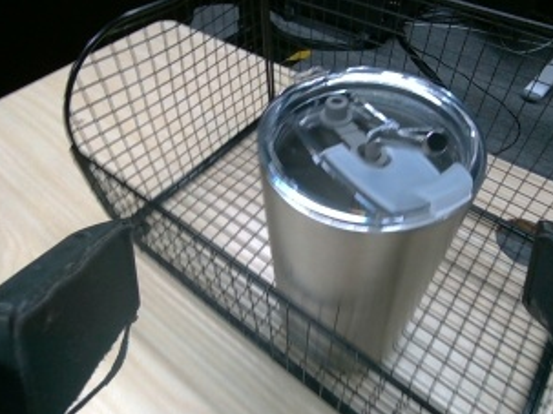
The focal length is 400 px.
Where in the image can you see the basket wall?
[181, 250]

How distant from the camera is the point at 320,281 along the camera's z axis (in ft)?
0.551

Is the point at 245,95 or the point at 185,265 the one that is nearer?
the point at 185,265

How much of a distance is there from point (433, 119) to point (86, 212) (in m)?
0.310

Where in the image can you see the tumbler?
[369, 212]

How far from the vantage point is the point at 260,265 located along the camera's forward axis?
31.4 centimetres

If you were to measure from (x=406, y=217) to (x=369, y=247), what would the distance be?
0.66 inches

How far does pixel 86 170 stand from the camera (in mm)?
275

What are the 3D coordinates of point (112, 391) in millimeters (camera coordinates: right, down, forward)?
(-106, 120, 261)

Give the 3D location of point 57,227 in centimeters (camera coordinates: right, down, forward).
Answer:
(-19.1, 1.7, 35.3)

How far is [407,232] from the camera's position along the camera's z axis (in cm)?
13.3

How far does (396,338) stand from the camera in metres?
0.226

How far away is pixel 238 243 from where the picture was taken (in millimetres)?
328

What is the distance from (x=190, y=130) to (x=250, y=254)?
0.559 feet

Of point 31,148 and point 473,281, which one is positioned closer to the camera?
point 473,281

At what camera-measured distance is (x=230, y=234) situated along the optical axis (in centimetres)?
33.4

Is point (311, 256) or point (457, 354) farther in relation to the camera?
point (457, 354)

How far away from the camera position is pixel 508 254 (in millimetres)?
306

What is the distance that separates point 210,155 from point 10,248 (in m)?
0.187
